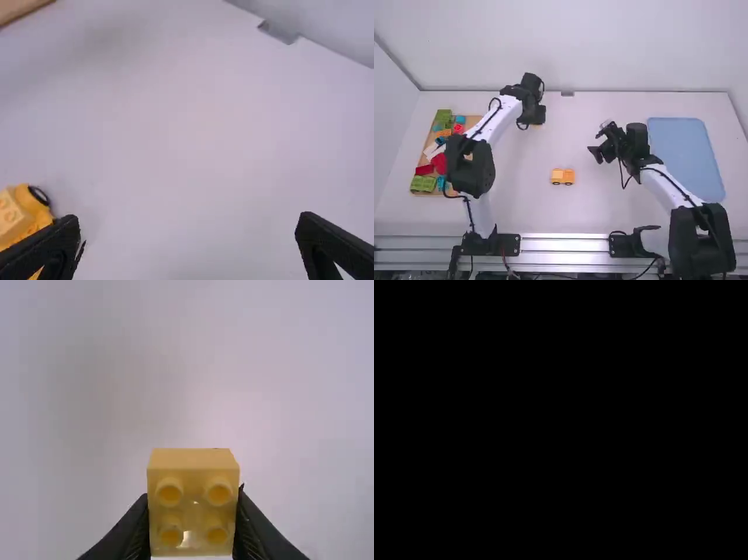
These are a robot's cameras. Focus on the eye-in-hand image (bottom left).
1. What is the depth value of the yellow block at (193,504)?
0.082m or so.
2. How far away does the surface at (170,520) sit from the point where this was shot?
Roughly 0.082m.
3. I need the actual distance from the surface at (335,418) to the yellow block at (193,504), not the on-screen one.
About 0.222m, straight-line.
4. Tell me how far into the scene the surface at (255,373) sits, measured from the camera.
0.225m.
5. distance from camera to the surface at (73,420)?
Roughly 0.214m.
